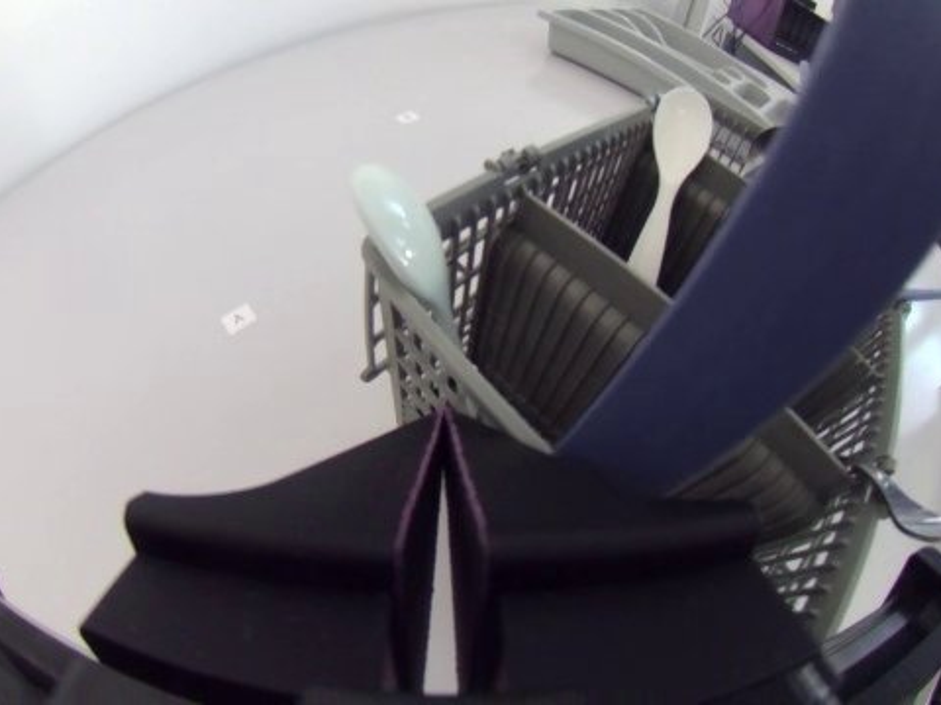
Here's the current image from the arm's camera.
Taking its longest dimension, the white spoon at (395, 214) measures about 3.9 centimeters.
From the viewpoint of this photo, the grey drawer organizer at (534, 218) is 13.5 centimeters away.
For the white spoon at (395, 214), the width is 1.3 centimeters.
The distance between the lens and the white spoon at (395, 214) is 9.2 centimeters.
